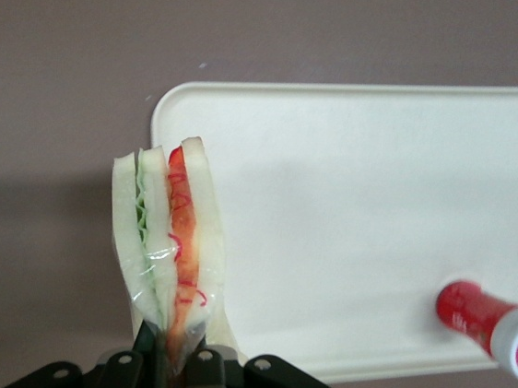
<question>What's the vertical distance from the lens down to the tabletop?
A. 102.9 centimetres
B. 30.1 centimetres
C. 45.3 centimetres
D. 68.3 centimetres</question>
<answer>B</answer>
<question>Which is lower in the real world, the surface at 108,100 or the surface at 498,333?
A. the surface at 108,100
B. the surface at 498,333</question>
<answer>A</answer>
